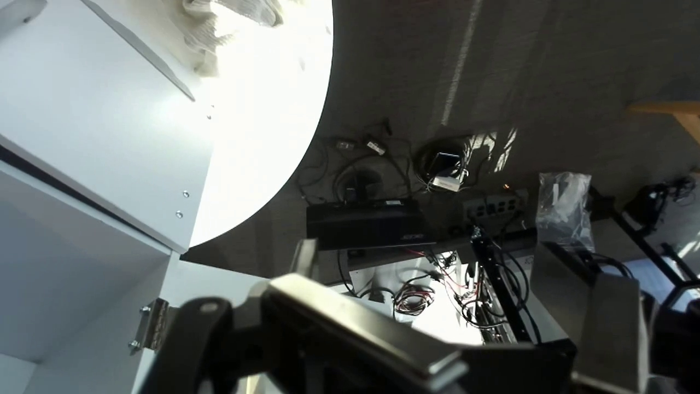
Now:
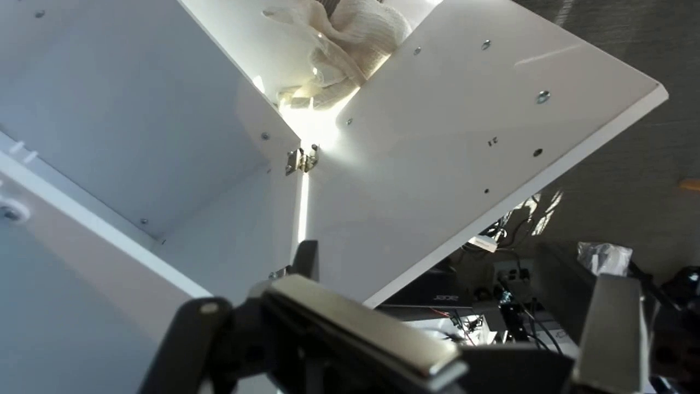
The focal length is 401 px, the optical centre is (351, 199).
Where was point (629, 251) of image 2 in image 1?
[588, 178]
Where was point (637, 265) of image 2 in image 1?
[597, 189]
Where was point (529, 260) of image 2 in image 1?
[495, 196]
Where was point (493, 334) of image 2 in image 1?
[465, 266]
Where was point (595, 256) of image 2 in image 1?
[555, 185]
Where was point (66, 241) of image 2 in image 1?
[1, 185]
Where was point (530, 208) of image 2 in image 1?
[489, 146]
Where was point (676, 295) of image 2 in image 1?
[636, 214]
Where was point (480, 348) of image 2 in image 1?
on the gripper
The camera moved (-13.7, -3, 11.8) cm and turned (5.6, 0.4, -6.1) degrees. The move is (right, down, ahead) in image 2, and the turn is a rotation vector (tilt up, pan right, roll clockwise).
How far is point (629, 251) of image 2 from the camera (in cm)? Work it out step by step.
Match in image 1: (588, 178)
Lens distortion: small
Without the rotation = (588, 178) rotated by (-5.6, -0.4, 6.1) degrees = (584, 242)
Disparity in x = 584 - 629 = -45 px
Pixels from centre = 584 - 351 = 233 px
Depth = (focal length × move right - pixels from centre × move ahead) / disparity = (401 × (-13.7) - 233 × 11.8) / (-45) = (-5493.7 - 2749.4) / (-45) = -8243.1 / (-45) = 183.2 cm
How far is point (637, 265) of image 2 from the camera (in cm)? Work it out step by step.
Match in image 1: (597, 189)
Lens distortion: small
Without the rotation = (597, 189) rotated by (-5.6, -0.4, 6.1) degrees = (592, 254)
Disparity in x = 592 - 637 = -45 px
Pixels from centre = 592 - 351 = 241 px
Depth = (focal length × move right - pixels from centre × move ahead) / disparity = (401 × (-13.7) - 241 × 11.8) / (-45) = (-5493.7 - 2843.8) / (-45) = -8337.5 / (-45) = 185.3 cm
